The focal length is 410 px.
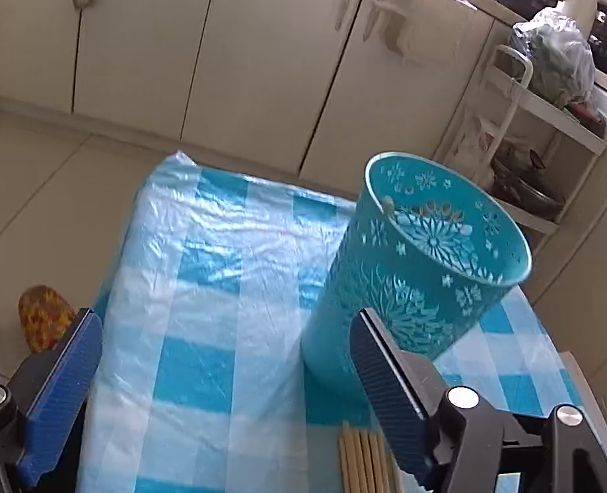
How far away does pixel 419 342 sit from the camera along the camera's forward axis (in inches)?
9.52

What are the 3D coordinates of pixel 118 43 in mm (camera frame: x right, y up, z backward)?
(-490, 558, -928)

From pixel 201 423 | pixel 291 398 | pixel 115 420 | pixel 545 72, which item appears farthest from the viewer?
pixel 545 72

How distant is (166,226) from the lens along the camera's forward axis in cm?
36.5

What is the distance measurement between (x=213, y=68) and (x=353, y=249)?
923 millimetres

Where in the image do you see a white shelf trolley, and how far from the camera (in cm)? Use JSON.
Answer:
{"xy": [531, 150], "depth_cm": 99.2}

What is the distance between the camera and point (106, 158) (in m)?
1.084

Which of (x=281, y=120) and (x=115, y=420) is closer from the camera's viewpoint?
(x=115, y=420)

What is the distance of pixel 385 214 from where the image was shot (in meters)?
0.217

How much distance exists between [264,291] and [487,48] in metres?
0.978

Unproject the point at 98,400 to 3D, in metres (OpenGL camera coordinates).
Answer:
(-0.127, -0.104, -0.226)

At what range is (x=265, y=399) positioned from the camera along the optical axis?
0.280 meters

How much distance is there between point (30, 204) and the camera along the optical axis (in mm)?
844

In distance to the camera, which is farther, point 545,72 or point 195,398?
point 545,72

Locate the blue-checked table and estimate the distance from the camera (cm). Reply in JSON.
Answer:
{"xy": [227, 295], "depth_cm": 33.8}

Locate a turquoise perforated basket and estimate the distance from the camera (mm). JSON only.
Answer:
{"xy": [419, 282], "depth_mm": 214}

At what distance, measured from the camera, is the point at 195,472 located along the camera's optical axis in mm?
220

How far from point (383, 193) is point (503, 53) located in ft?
2.788

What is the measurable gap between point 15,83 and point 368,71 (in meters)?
1.086

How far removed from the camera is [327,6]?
886 millimetres
